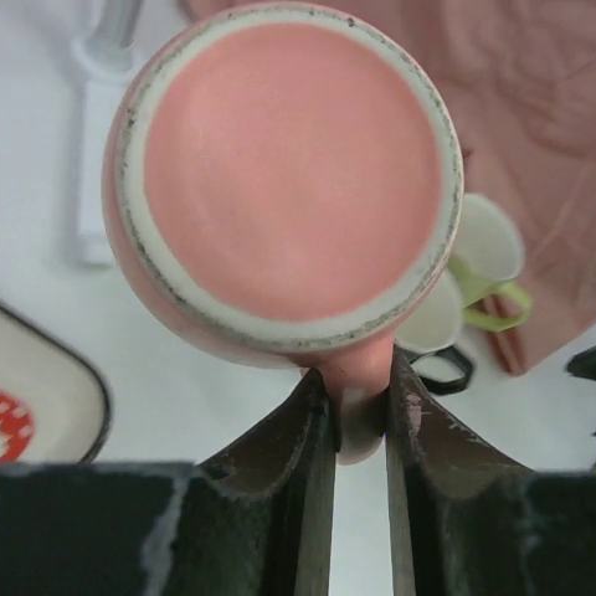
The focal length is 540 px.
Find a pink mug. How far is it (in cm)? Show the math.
Location: (283, 183)
Opposite edges: (106, 150), (438, 273)
Span in the image = sqrt((438 - 106)**2 + (273 - 150)**2) = 354 px
Actual span ~ 5.6 cm
Depth = focal length * actual span / span in the image = 540 * 5.6 / 354 = 8.5 cm
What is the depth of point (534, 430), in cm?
53.1
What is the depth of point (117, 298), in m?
0.370
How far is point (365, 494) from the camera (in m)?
0.406
